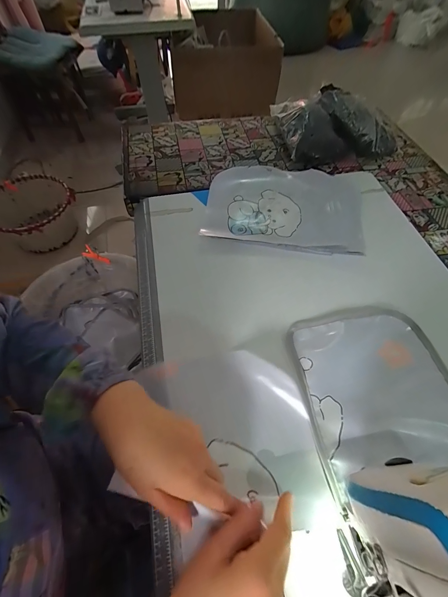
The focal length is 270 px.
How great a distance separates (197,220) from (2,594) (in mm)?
500

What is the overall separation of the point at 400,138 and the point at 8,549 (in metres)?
1.008

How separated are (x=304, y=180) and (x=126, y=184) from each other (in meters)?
0.381

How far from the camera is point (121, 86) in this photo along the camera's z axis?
2156 mm

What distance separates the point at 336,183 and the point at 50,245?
4.831ft

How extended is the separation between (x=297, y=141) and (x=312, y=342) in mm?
477

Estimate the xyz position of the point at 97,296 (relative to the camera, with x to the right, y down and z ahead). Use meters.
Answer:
(-0.431, -0.007, 0.918)

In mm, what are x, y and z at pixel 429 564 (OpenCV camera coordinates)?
(97, 126, 128)

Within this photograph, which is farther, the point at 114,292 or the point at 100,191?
the point at 100,191

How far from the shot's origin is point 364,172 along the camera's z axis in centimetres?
60.9

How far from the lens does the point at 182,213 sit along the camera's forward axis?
532 mm

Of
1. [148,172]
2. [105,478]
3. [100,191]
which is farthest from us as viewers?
[100,191]

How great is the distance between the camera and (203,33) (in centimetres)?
178.9

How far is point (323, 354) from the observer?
1.231ft

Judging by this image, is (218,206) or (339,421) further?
(218,206)

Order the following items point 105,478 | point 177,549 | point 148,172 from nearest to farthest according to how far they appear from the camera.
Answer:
1. point 177,549
2. point 105,478
3. point 148,172

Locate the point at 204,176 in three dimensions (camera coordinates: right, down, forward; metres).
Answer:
(-0.042, -0.269, 0.596)

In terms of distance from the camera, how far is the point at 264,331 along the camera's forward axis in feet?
1.327

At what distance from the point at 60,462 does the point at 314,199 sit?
0.629 meters

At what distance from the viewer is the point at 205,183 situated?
1.920 ft

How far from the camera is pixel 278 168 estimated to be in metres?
0.592

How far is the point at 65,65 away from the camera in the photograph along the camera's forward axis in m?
1.660

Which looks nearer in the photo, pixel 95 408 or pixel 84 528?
pixel 95 408
